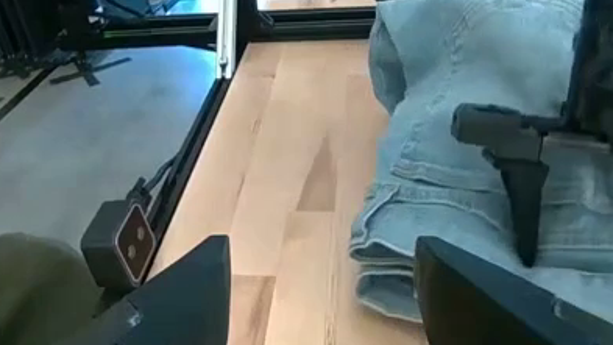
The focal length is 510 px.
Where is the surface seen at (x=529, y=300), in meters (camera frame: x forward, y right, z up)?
(0.077, 0.033, -0.019)

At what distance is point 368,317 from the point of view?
13.11 inches

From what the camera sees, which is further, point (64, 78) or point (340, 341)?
point (64, 78)

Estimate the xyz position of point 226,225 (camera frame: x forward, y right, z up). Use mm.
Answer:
(411, -65, -43)

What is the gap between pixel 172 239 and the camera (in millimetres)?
400

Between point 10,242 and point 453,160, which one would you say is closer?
point 453,160

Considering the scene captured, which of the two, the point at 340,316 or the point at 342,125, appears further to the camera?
the point at 342,125

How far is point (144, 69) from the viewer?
2.758 metres

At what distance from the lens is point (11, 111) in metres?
2.478

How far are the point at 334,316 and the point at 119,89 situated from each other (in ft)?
8.231

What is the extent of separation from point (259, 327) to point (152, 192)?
6.25 inches

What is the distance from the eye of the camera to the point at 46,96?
2.604 meters

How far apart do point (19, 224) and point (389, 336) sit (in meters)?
1.790

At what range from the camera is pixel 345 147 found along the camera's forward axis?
0.493 meters

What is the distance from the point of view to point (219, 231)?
0.406 m

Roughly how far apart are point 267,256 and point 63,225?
158.4 cm

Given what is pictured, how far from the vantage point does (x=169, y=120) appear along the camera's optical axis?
7.463 feet

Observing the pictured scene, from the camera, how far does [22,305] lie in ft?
1.705

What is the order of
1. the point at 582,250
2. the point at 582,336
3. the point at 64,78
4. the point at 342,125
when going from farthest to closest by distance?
1. the point at 64,78
2. the point at 342,125
3. the point at 582,250
4. the point at 582,336

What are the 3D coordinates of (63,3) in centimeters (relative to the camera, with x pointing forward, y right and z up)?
(71.2, -35.0, 24.2)

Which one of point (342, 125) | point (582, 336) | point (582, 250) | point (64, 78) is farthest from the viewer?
point (64, 78)

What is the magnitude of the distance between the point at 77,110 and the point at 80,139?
0.309m

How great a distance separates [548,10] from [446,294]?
333 mm
